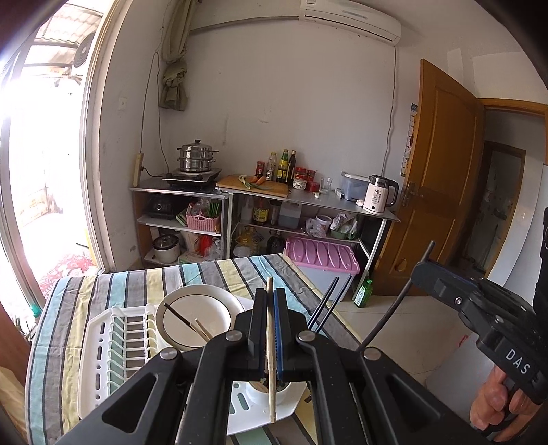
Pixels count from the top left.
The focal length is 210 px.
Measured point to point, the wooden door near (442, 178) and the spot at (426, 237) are 0.49 m apart.
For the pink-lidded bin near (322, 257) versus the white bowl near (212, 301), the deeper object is the pink-lidded bin.
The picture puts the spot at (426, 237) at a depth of 1.36 m.
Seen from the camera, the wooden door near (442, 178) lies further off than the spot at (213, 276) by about 0.59 m.
